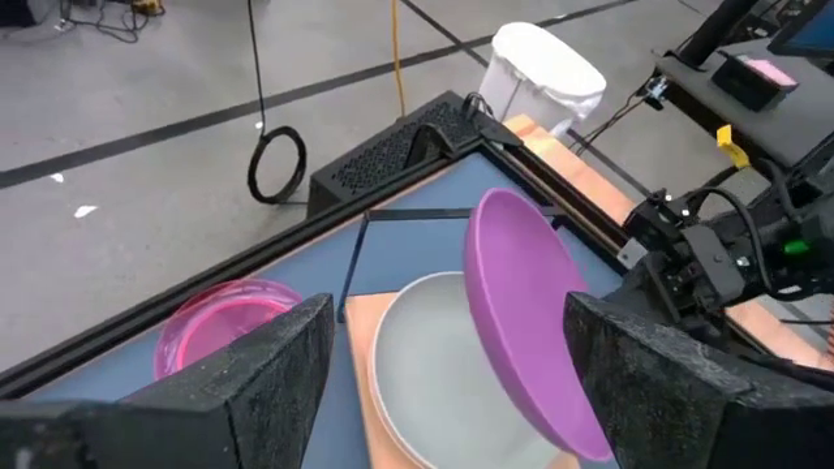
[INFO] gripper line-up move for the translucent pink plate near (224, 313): Left 21.8cm, then down 16.9cm.
